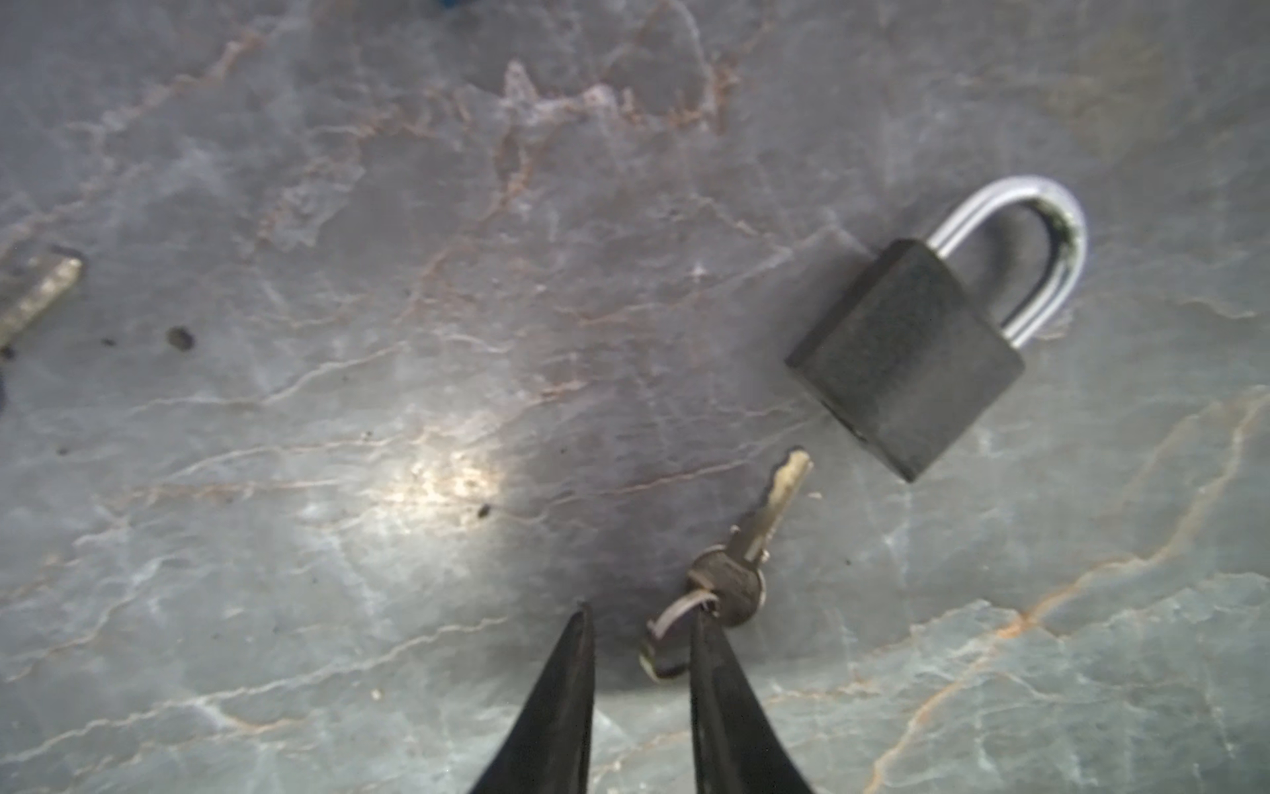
Looking at the key near [725, 572] and the small black padlock near [906, 359], the camera sits closer to the small black padlock.
